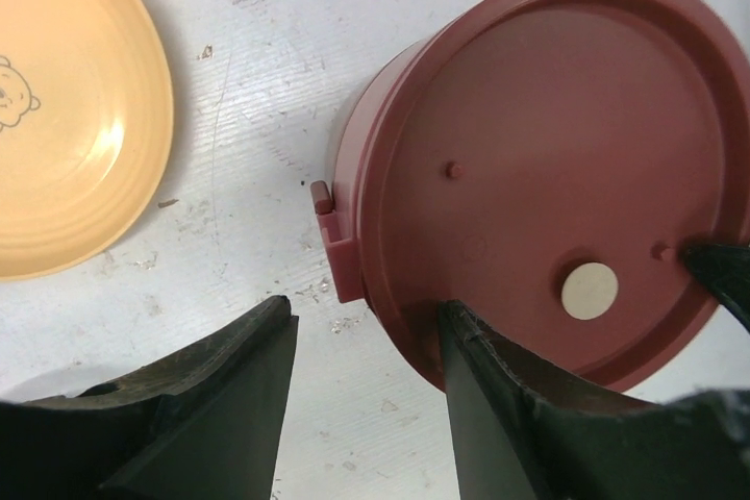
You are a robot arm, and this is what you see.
Prompt: If objects in the photo were listed from top to bottom, which of the small pale round button at [591, 281] or the maroon disc lid would come earlier?
Response: the maroon disc lid

Prompt: Once the picture is rotated 180 degrees, which would have the smaller top-origin y pixel value, the small pale round button at [591, 281] or the maroon disc lid?
Response: the small pale round button

Prompt: Which side edge of the frame is the small pale round button at [591, 281] farthest from: right or left?
Response: left

